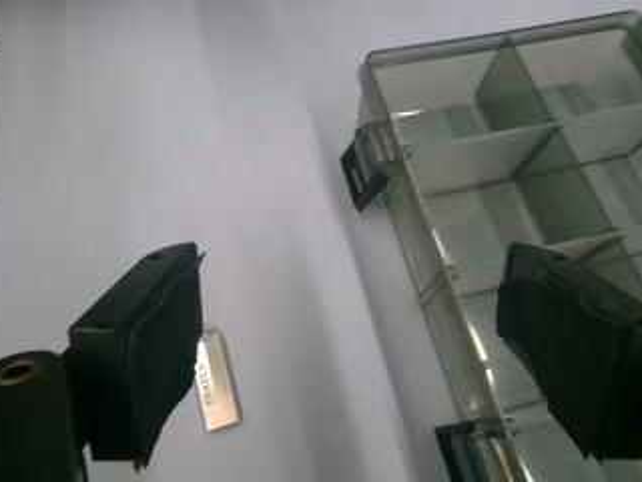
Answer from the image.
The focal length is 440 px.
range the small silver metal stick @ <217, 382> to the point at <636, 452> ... 13.3 centimetres
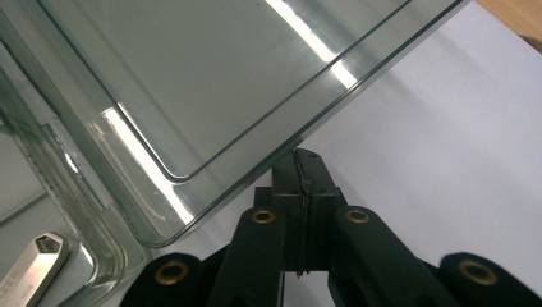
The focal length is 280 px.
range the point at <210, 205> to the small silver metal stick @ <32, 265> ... 6.1 centimetres
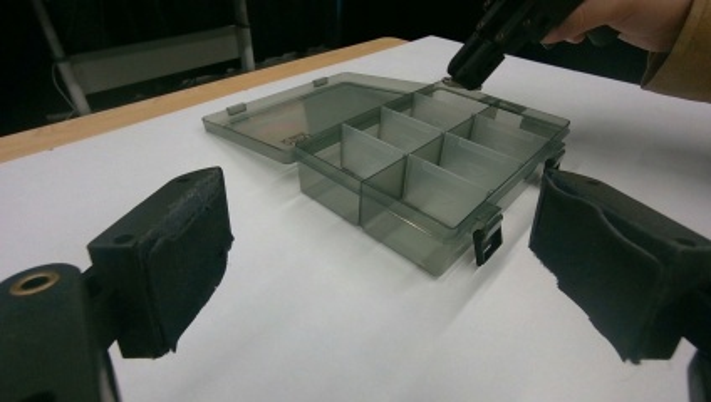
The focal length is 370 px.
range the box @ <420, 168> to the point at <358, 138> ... 5.8 centimetres
